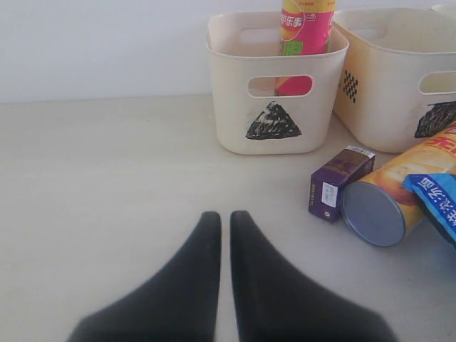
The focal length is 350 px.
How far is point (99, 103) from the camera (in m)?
0.658
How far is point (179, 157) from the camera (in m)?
0.497
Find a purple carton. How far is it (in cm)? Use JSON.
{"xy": [338, 182], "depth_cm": 35.6}
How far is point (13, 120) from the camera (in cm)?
60.7
